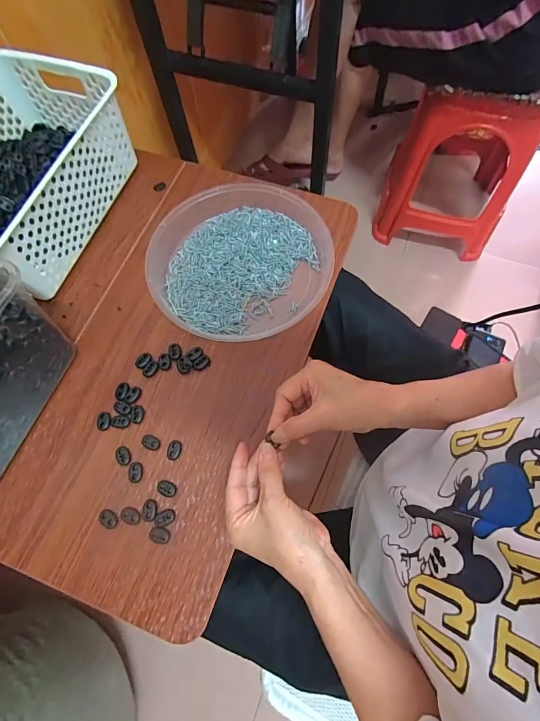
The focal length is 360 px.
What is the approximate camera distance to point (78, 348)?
464 millimetres

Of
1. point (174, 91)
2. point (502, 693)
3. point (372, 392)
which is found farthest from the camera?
point (174, 91)

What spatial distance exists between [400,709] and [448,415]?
236 millimetres

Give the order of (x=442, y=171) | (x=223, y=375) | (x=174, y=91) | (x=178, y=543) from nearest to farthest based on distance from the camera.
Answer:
(x=178, y=543) → (x=223, y=375) → (x=174, y=91) → (x=442, y=171)

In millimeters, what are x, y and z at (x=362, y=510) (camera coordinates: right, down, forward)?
(109, 178, 404)

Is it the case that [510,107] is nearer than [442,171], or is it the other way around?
[510,107]

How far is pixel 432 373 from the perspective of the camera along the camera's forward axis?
487mm

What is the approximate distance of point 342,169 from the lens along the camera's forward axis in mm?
1262

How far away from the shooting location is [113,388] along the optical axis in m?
0.440

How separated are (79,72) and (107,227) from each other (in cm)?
19.1

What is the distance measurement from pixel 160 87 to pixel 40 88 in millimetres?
372

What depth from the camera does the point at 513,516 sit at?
8.41 inches

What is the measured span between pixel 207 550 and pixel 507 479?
29.2 centimetres

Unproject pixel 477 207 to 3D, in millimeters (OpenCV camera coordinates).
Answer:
(713, -514, 1230)

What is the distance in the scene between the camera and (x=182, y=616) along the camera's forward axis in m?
0.344

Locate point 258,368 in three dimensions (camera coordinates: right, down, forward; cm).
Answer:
(-1.3, 1.3, 43.8)

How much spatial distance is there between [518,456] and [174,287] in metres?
0.422

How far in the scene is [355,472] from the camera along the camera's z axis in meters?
0.550

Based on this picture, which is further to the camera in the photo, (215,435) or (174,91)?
(174,91)

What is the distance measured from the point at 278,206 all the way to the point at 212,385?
0.271m

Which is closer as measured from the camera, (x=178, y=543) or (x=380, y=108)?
(x=178, y=543)

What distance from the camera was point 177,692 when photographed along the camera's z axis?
2.407ft

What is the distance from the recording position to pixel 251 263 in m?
0.487
